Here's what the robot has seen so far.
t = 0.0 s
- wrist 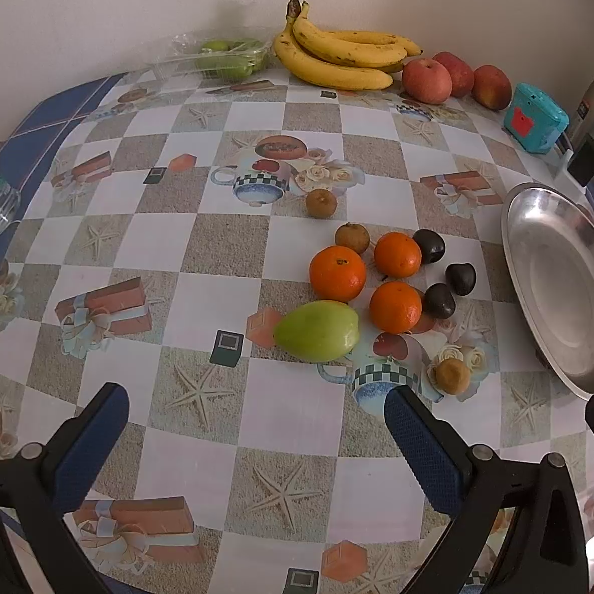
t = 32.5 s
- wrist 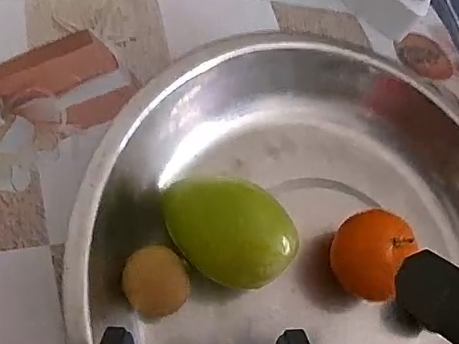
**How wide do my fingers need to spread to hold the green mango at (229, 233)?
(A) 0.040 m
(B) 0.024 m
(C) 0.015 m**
A

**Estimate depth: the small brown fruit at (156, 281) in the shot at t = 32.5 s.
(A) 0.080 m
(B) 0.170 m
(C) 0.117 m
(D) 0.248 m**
B

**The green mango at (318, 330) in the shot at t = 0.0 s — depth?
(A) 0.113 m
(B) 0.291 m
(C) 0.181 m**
C

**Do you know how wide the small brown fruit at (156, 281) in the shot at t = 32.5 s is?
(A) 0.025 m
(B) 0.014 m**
A

